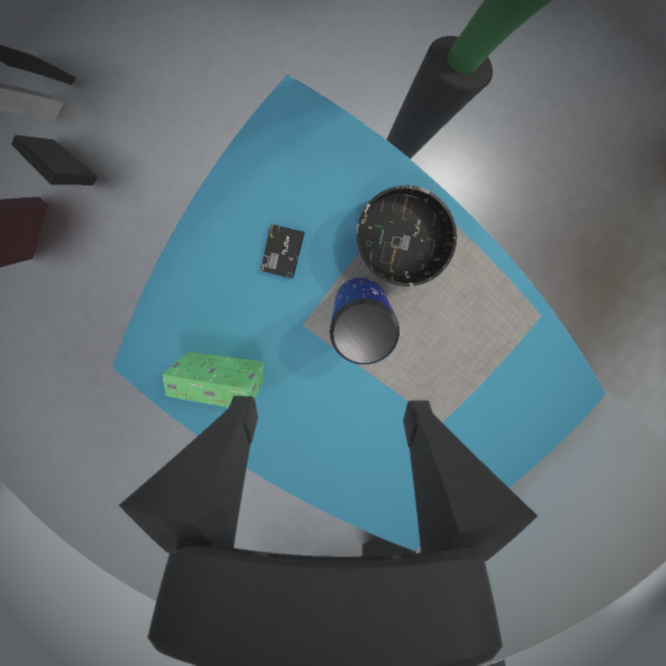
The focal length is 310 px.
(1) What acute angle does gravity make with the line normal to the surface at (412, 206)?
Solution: About 0 deg
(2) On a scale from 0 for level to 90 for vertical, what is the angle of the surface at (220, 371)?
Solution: About 90 deg
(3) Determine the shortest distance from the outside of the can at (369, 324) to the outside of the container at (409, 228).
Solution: About 1 centimetre
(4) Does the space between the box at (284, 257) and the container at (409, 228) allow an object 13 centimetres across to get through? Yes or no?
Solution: No
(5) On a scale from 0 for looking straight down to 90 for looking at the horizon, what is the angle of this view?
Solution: About 20 deg
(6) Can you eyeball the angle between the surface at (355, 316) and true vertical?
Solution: About 90 deg
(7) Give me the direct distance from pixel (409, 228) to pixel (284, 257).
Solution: About 16 centimetres
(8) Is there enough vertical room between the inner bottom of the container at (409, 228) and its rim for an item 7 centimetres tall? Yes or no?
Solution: No
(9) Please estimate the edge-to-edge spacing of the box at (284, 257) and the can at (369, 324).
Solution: About 6 centimetres
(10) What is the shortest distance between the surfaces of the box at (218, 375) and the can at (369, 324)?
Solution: About 13 centimetres
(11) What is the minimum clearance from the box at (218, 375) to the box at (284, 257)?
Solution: About 13 centimetres
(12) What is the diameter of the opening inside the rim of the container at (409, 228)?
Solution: About 11 centimetres
